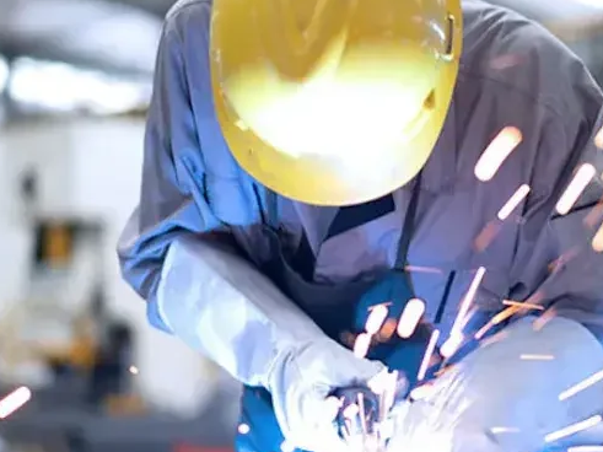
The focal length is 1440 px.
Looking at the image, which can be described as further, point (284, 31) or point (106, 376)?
point (106, 376)

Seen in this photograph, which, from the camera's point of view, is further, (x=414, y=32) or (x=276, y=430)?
(x=276, y=430)

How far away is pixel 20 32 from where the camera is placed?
1479 cm

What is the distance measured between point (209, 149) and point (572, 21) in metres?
8.12

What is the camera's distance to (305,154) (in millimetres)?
1652

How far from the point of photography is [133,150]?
8374mm

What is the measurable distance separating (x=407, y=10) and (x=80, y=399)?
5.23 m

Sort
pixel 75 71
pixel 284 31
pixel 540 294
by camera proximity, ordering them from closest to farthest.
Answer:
pixel 284 31 → pixel 540 294 → pixel 75 71

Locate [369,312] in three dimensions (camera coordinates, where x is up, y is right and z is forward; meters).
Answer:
(-0.12, 0.09, 1.93)

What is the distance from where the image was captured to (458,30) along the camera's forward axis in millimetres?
1703

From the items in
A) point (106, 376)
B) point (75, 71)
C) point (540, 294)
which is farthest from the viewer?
point (75, 71)

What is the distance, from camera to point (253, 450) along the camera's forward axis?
2059 millimetres

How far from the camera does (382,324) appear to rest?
1.93 m

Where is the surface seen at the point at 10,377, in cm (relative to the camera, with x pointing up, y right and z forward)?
(-79, -151, 755)

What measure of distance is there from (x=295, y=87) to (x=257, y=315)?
1.31ft

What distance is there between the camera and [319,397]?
1.73 meters

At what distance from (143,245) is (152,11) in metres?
11.8

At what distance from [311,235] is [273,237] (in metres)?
0.13

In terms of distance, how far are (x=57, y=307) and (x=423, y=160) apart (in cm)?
629

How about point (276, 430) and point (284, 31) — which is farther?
point (276, 430)

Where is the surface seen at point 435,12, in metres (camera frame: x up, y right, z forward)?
(0.24, 0.15, 1.62)

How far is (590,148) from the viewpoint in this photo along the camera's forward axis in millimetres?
1893

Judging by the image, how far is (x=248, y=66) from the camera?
1623 millimetres
